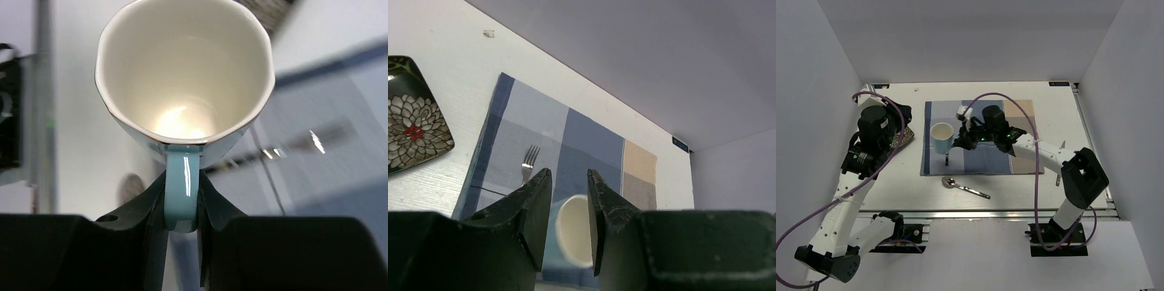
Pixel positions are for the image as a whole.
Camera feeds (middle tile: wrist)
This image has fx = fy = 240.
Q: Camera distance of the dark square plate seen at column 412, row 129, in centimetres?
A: 40.1
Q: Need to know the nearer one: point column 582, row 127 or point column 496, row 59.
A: point column 496, row 59
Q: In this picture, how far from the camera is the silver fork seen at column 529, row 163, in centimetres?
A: 51.6
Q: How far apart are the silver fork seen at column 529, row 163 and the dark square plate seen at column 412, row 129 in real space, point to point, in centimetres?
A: 21.9
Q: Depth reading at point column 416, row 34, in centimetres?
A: 46.6
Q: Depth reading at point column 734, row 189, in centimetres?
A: 83.2
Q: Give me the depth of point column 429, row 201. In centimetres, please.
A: 39.2
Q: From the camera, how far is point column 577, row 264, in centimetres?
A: 25.9
